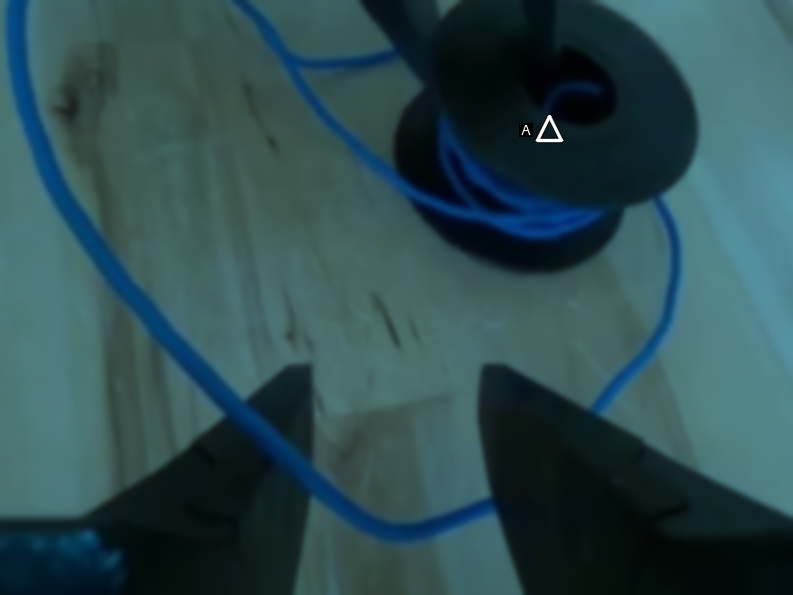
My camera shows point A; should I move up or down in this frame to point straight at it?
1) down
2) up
2
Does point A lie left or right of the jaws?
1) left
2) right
2
